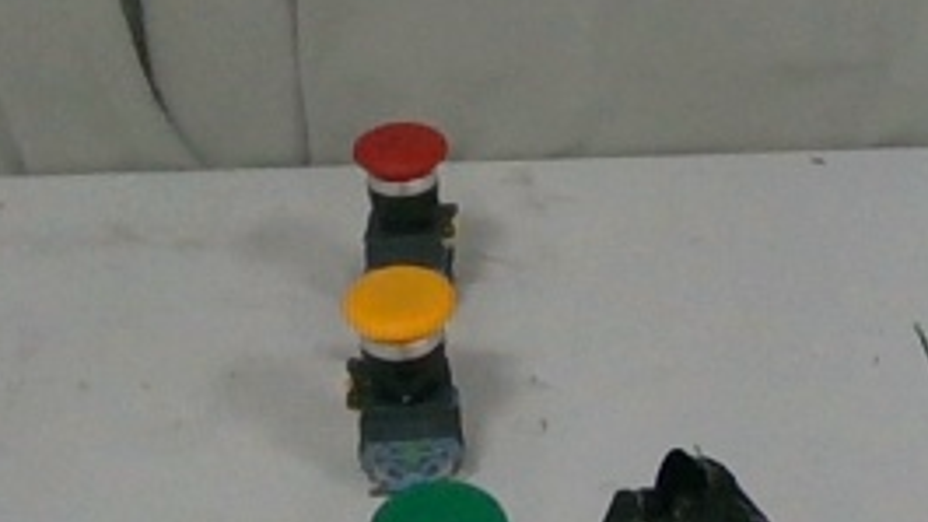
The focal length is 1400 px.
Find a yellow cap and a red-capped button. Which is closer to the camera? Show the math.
Yellow cap: at (397, 303), depth: about 46.1 cm
Red-capped button: at (404, 152), depth: about 55.0 cm
Compare the depths: 46.1 < 55.0
Answer: yellow cap
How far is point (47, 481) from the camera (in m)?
0.51
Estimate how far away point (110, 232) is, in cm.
64.3
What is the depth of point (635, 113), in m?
0.67
